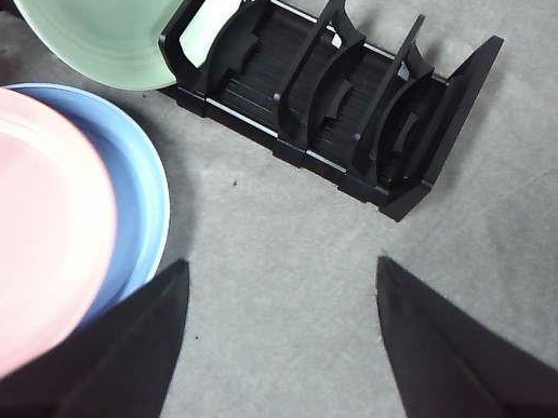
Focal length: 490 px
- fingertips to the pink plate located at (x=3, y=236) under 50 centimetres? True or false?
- True
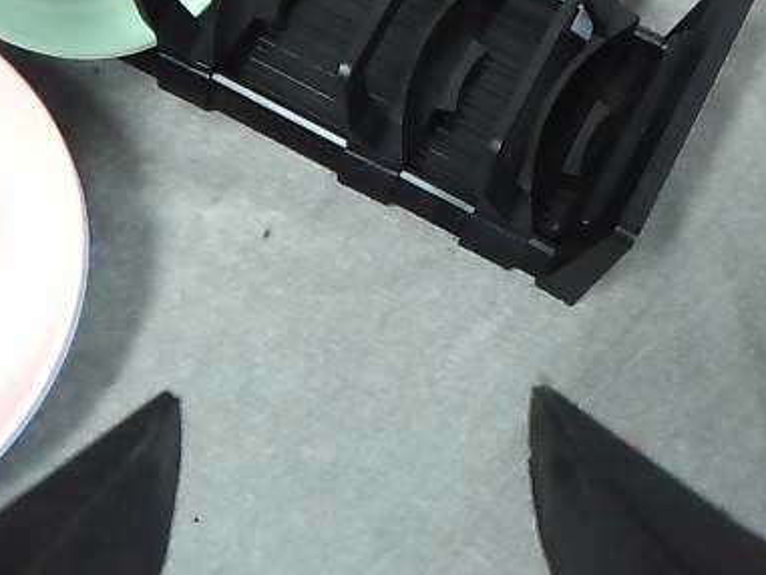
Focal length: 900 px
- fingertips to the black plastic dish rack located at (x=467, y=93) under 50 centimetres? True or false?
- True
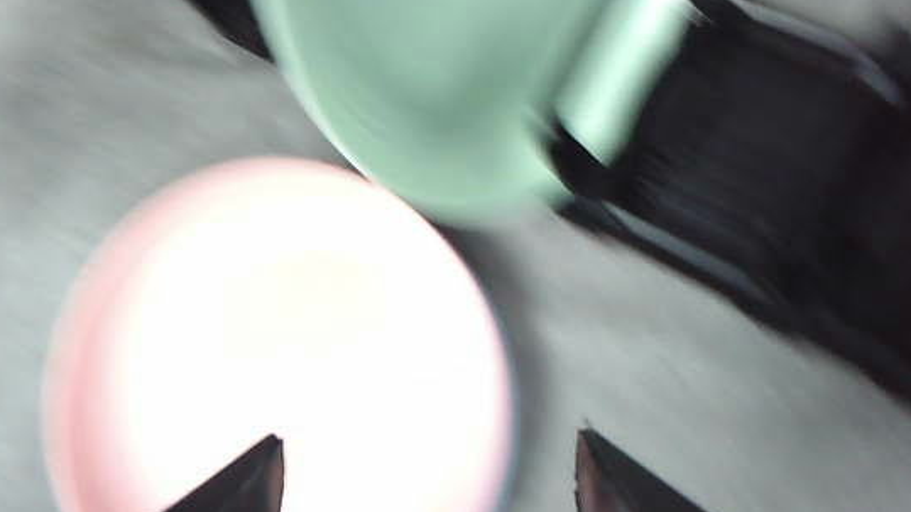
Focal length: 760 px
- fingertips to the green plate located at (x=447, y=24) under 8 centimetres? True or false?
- False
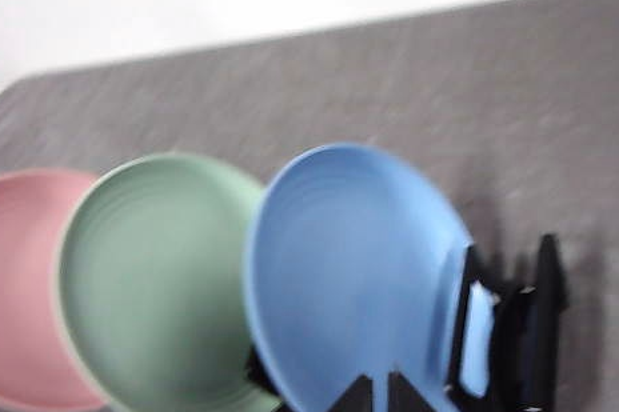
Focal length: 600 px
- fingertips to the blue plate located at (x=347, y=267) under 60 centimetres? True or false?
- True
